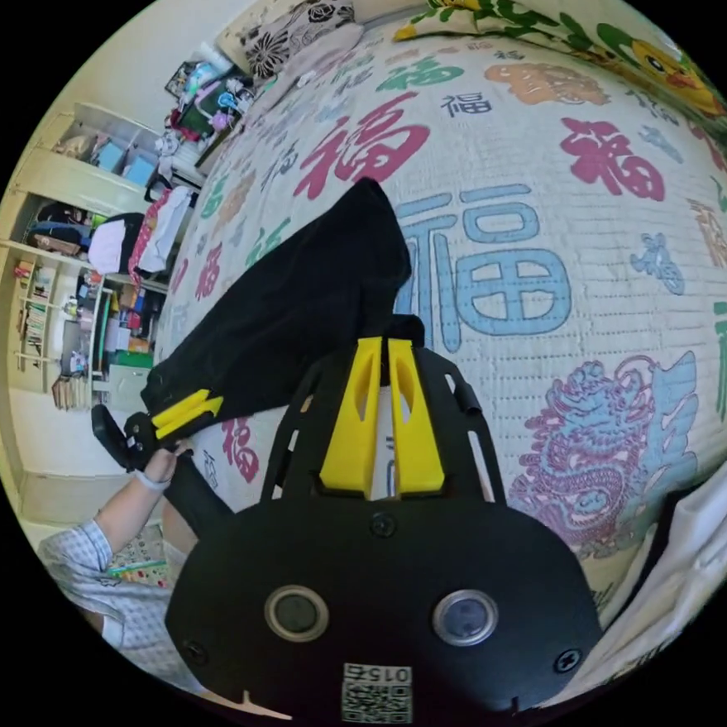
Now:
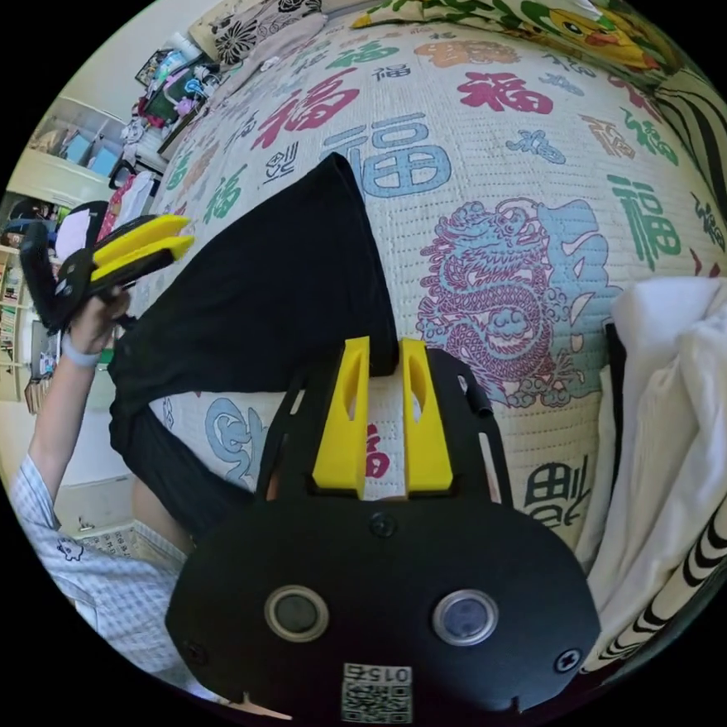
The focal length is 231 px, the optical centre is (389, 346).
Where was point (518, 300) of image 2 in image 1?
[608, 482]
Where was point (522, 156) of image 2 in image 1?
[646, 283]
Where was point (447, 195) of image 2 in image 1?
[566, 345]
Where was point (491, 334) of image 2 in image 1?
[574, 512]
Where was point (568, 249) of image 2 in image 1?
[666, 421]
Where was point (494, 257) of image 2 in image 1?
[600, 438]
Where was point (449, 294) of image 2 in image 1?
[547, 475]
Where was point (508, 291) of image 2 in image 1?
[601, 474]
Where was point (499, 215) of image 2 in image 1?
[616, 383]
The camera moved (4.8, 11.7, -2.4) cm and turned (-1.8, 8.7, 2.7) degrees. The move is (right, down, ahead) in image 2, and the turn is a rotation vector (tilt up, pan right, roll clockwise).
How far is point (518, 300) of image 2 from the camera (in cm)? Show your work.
Same point in image 1: (608, 482)
Lens distortion: too large to triangulate
Depth ≈ 14.9 cm
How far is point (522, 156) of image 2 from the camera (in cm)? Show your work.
Same point in image 1: (646, 283)
Lens distortion: too large to triangulate
Depth ≈ 15.1 cm
